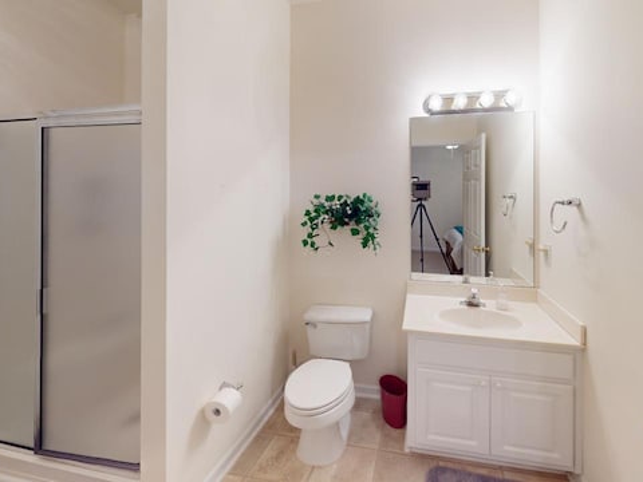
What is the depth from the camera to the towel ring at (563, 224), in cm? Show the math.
Opposite edges: (579, 197), (552, 231)
Actual span across the line of sight ≈ 22.9 cm
Span in the image = √((579 - 552)² + (231 - 197)²) = 43 px
Focal length ≈ 320 px
Depth = focal length × actual span / span in the image = 320 × 22.9 / 43 = 170.4 cm
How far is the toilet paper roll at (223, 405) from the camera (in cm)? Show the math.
Opposite edges: (238, 388), (208, 421)
Actual span across the line of sight ≈ 21.0 cm
Span in the image = √((238 - 208)² + (421 - 388)²) = 45 px
Depth = focal length × actual span / span in the image = 320 × 21.0 / 45 = 149.3 cm
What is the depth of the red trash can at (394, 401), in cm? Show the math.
Opposite edges: (392, 374), (392, 428)
Actual span across the line of sight ≈ 35.2 cm
Span in the image = 428 - 374 = 54 px
Depth = focal length × actual span / span in the image = 320 × 35.2 / 54 = 208.6 cm
